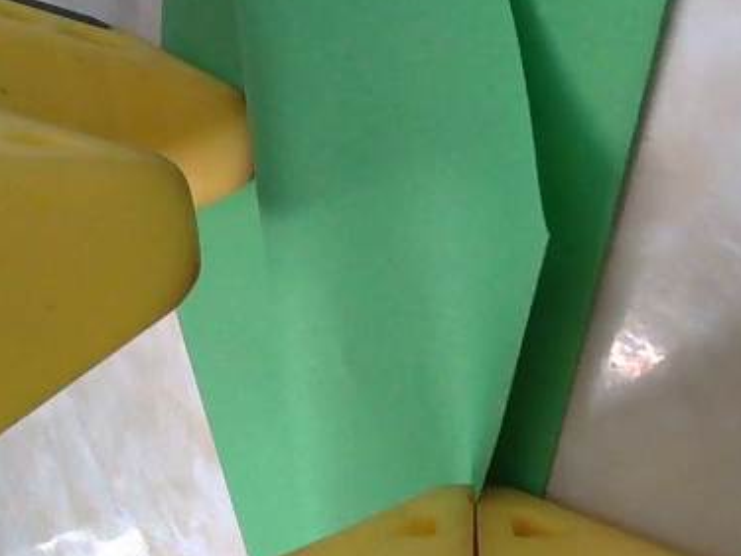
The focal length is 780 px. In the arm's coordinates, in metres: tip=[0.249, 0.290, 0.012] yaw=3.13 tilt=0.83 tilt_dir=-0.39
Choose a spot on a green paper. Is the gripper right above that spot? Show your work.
Green paper: at (355, 314)
Going straight down, the gripper lands at: (488, 519)
Offset right in the picture: about -0.019 m
Offset up in the picture: about 0.023 m
Picture right, in the arm's axes = (cos(yaw), sin(yaw)) = (cos(3.13), sin(3.13)) = (-1.000, 0.012)
Picture up, in the arm's axes = (-sin(yaw), cos(yaw)) = (-0.012, -1.000)
Move = offset right * picture right + offset up * picture up = -0.019 * (-1.000, 0.012) + 0.023 * (-0.012, -1.000) = (0.019, -0.023) m
Goal = tip + move = (0.249, 0.290) + (0.019, -0.023) = (0.268, 0.267) m
Length of the move = sqrt(0.019^2 + (-0.023)^2) = 0.030 m
Lined up (within 0.02 m)? 0.030 >= 0.02, so no
